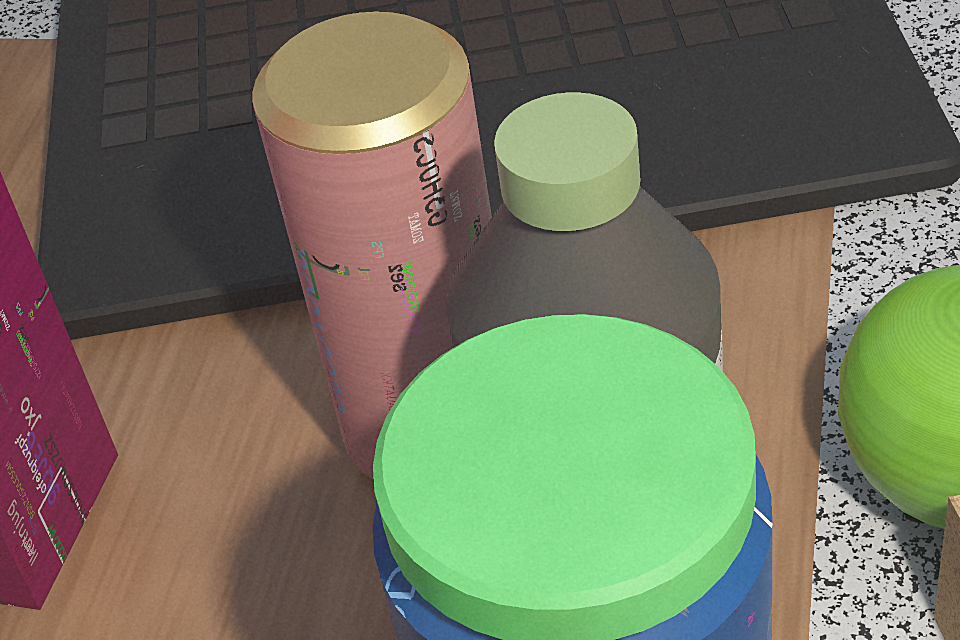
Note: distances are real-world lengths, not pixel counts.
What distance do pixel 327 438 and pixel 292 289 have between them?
0.060m

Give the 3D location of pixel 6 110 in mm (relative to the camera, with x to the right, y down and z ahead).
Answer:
(-179, -79, 642)

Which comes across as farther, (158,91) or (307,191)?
(158,91)

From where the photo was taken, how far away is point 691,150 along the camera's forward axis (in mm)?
560

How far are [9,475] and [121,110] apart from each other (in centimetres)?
19.9

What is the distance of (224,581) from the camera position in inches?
18.63

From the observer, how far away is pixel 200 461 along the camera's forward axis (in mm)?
506

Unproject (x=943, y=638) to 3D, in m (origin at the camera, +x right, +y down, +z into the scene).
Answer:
(0.118, 0.081, 0.433)

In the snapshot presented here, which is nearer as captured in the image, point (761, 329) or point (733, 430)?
point (733, 430)

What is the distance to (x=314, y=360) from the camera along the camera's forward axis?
0.530 metres

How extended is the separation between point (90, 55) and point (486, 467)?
0.384 metres

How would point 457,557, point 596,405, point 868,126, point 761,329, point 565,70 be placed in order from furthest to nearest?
point 565,70 > point 868,126 > point 761,329 > point 596,405 > point 457,557

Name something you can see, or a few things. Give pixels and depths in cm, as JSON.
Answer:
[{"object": "jar", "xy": [573, 491], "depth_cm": 30.3}]

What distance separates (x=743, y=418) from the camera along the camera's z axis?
31.1 cm

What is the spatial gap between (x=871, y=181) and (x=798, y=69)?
0.199ft

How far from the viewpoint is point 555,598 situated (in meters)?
0.288

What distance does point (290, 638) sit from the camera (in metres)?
0.457

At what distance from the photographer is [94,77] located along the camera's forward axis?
630 millimetres
